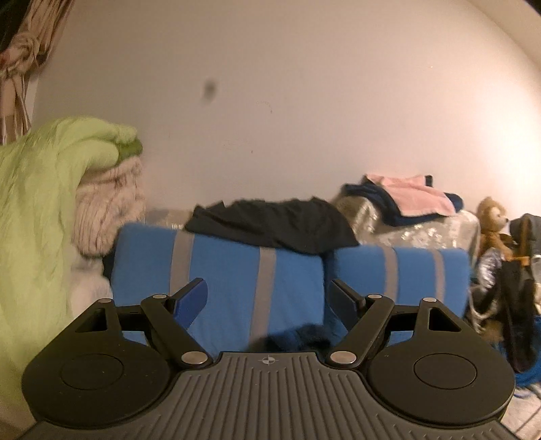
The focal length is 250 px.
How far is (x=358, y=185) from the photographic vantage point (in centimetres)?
83.4

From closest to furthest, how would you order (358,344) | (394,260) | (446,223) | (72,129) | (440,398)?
(440,398) < (358,344) < (72,129) < (394,260) < (446,223)

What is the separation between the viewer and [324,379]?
0.170 feet

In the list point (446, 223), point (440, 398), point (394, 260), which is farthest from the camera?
point (446, 223)

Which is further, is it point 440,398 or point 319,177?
point 319,177

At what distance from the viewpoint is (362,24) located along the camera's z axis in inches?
29.23

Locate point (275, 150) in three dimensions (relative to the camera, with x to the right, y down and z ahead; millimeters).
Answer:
(25, -269, 872)

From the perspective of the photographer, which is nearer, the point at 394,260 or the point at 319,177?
the point at 394,260

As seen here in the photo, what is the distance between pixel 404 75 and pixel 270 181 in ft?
2.498

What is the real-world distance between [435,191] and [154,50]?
1219 millimetres

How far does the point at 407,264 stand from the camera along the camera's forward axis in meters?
0.659

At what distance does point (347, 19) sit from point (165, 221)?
107.8 centimetres

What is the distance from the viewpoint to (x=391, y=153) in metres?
0.898

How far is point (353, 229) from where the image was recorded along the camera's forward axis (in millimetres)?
750

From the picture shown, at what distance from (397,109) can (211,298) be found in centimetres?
98.0

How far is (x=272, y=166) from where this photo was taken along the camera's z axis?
34.80 inches

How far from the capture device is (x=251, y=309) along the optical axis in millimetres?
576

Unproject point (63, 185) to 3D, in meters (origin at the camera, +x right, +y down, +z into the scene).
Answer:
(-0.344, -0.067, 0.310)

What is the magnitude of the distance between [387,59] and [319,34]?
305mm

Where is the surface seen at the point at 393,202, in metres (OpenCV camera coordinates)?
(0.392, -0.071, 0.713)

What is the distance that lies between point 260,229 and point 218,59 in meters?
0.665

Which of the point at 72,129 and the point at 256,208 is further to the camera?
the point at 256,208

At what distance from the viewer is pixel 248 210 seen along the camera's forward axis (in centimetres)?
71.9
